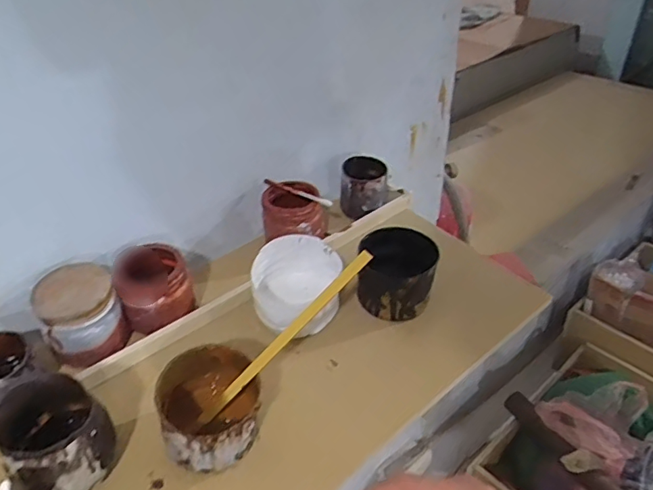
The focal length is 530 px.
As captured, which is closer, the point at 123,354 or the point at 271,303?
the point at 123,354

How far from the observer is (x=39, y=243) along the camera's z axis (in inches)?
16.09

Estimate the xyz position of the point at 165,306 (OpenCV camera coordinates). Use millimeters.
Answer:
(-125, 48, 413)

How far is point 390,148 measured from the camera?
631mm

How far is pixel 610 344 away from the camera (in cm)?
122.5

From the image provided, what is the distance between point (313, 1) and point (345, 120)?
12.5cm

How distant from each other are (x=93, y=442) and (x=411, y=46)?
1.580 ft

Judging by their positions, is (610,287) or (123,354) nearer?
(123,354)

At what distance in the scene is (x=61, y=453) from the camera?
303mm

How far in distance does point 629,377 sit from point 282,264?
1.08 meters

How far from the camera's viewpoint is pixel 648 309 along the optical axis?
3.841 ft

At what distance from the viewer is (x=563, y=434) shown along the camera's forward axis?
1.00 m

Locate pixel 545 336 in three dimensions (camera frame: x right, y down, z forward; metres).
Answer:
(0.532, 0.222, 1.289)

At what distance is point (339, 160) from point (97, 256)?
10.27 inches

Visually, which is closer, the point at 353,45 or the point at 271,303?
the point at 271,303

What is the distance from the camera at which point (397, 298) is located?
42.8 centimetres

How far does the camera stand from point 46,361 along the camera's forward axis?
1.318 ft

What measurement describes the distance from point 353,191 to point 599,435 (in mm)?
736

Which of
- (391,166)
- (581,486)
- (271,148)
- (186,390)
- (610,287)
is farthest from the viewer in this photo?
(610,287)

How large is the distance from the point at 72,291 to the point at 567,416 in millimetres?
907

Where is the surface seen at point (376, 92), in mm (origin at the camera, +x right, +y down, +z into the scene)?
(55, -167, 581)

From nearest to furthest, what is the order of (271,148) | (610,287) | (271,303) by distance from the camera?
(271,303), (271,148), (610,287)

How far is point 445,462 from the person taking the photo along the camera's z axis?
144.2cm
